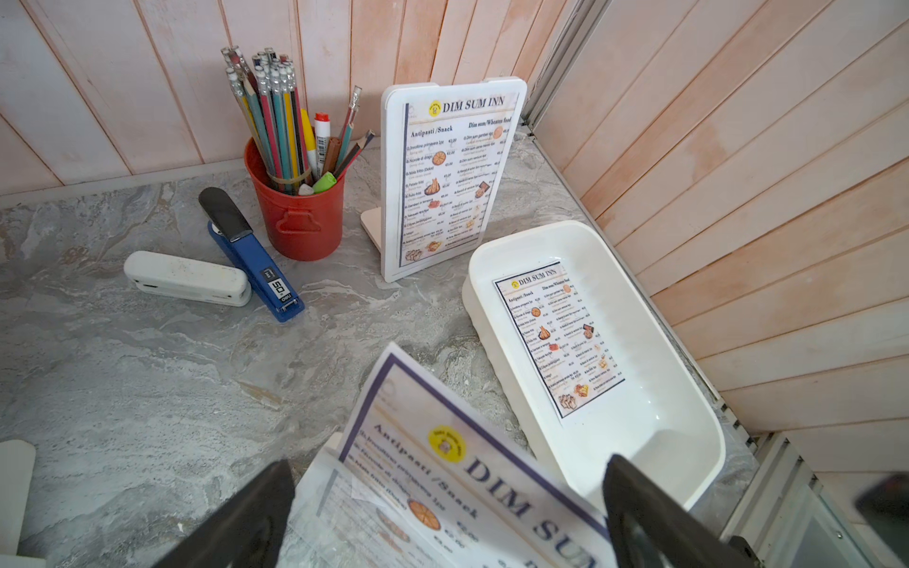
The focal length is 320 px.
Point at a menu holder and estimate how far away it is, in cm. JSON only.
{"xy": [451, 177], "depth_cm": 35.3}
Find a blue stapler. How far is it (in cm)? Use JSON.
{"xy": [256, 266], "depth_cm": 33.2}
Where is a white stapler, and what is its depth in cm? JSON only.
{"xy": [186, 277], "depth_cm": 31.3}
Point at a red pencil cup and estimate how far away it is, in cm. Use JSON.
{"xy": [299, 220], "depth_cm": 32.8}
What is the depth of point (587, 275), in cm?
50.0
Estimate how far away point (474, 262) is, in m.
0.387
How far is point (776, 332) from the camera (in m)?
0.496
